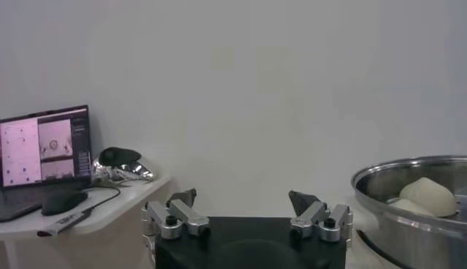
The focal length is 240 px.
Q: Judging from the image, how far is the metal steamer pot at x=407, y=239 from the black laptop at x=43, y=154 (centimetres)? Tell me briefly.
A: Around 100.0 centimeters.
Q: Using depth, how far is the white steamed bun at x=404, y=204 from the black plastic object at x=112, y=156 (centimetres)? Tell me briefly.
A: Straight line: 70.8 centimeters.
